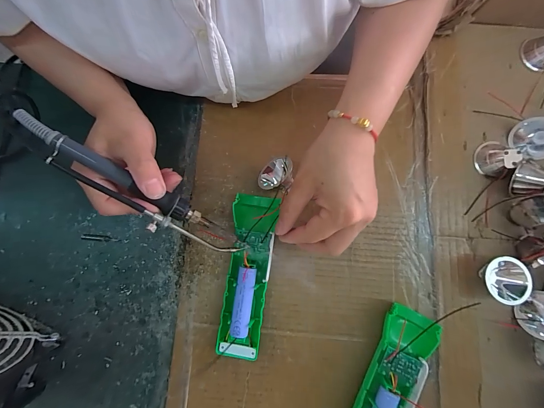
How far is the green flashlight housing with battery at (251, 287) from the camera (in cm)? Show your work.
Edge pixels: (257, 196), (234, 358)
True span parallel to the image plane ≈ 16.6 cm
Apparent span = √((257 − 234)² + (358 − 196)²) = 164 px
Focal length ≈ 270 px
Depth = focal length × true span ÷ apparent span = 270 × 16.6 ÷ 164 = 27.3 cm
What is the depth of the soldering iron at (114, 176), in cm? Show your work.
Edge pixels: (13, 118), (246, 250)
True span parallel to the image plane ≈ 22.4 cm
Apparent span = √((246 − 13)² + (250 − 118)²) = 268 px
Depth = focal length × true span ÷ apparent span = 270 × 22.4 ÷ 268 = 22.6 cm
